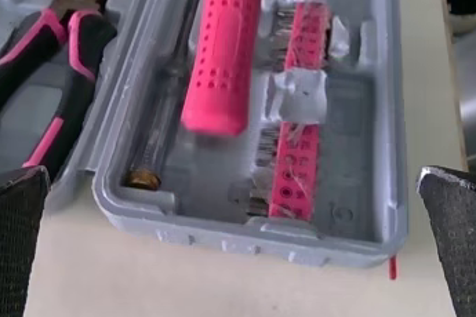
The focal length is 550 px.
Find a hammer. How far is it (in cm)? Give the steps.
Position in the image: (226, 6)
Endpoints: (202, 2), (260, 9)
Apparent size = √((260 − 202)² + (9 − 2)²) = 58 px
Real size ≈ 2.2 cm
Distance = focal length × real size / apparent size = 550 × 2.2 / 58 = 20.9 cm
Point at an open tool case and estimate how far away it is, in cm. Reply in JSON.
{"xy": [226, 233], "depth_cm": 20.1}
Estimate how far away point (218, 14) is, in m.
0.20
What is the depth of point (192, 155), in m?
0.24
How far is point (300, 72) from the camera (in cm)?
24.9
